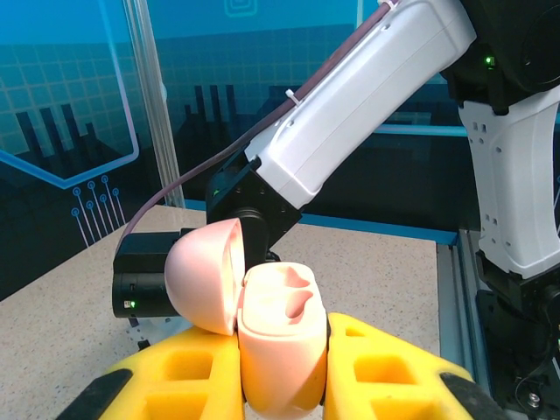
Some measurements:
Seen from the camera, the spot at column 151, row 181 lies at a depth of 0.905 m.
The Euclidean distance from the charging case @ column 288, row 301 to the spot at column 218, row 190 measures 0.197 m.
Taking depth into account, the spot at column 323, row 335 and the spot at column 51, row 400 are 0.490 m apart.
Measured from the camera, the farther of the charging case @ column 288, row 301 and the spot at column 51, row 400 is the spot at column 51, row 400.
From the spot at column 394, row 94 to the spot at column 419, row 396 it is 0.233 m.
